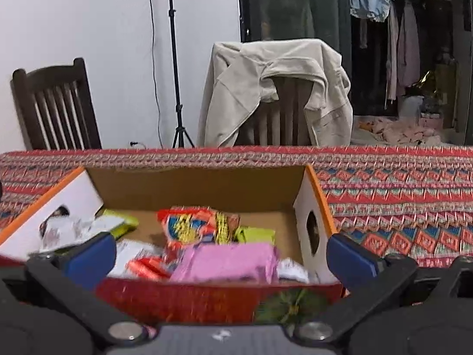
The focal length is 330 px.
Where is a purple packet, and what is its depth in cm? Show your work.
Position in the image: (205, 262)
Edges: (179, 262), (277, 263)
Span in pixels = √((277 - 179)² + (263 - 262)²) = 98 px
True span ≈ 8.3 cm
Distance from the camera = focal length · true span / span in pixels = 330 · 8.3 / 98 = 27.9 cm
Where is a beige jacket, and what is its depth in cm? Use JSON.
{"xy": [242, 71], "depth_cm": 117.2}
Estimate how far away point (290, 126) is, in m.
1.224
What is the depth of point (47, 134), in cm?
96.6
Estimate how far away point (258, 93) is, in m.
1.176
